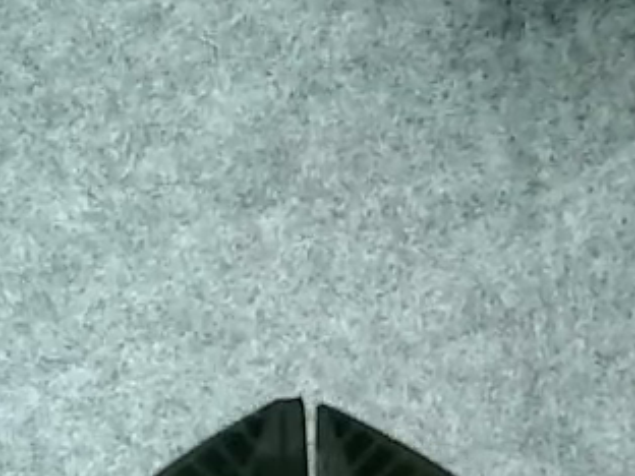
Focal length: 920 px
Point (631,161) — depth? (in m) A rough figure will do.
Roughly 0.20 m from the viewpoint.
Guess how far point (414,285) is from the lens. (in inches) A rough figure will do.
Roughly 8 in.
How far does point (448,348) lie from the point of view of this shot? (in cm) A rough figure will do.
Around 22 cm.
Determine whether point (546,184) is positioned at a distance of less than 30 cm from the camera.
yes
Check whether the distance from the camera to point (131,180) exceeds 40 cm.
no
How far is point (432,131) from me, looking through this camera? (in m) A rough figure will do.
That's 0.21 m.
